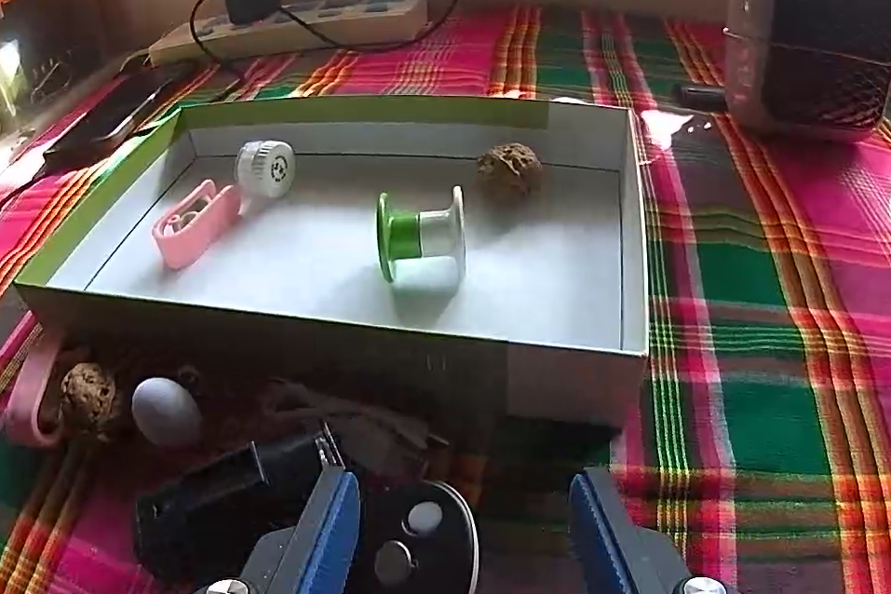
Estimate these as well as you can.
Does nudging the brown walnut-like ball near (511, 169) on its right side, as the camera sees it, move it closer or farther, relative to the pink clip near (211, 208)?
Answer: Closer.
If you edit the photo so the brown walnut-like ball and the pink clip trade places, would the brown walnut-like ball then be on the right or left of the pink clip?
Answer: Left.
